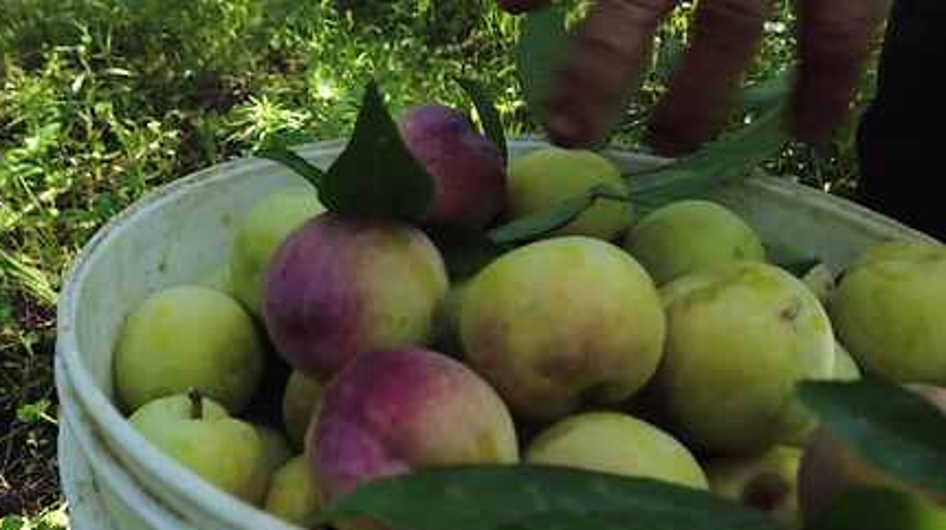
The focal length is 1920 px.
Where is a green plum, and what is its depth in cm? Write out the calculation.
Pixel: (562, 326)
Edge pixels: (460, 333), (663, 319)
Span in the image = sqrt((663 - 460)^2 + (333 - 319)^2) = 203 px
Actual span: about 5.2 cm
Distance from the camera = focal length * actual span / span in the image = 1920 * 5.2 / 203 = 49.2 cm
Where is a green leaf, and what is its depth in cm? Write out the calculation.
Pixel: (548, 509)
Edge pixels: (333, 504), (777, 526)
Span in the image = sqrt((777 - 333)^2 + (526 - 504)^2) = 445 px
Actual span: about 9.6 cm
Distance from the camera = focal length * actual span / span in the image = 1920 * 9.6 / 445 = 41.4 cm
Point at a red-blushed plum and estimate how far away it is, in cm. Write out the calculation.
Pixel: (350, 291)
Edge pixels: (267, 322), (441, 258)
Span in the image = sqrt((441 - 267)^2 + (322 - 258)^2) = 185 px
Actual span: about 4.9 cm
Distance from the camera = focal length * actual span / span in the image = 1920 * 4.9 / 185 = 50.9 cm
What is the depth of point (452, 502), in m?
0.414
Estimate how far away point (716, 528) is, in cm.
40.7
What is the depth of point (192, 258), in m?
0.619
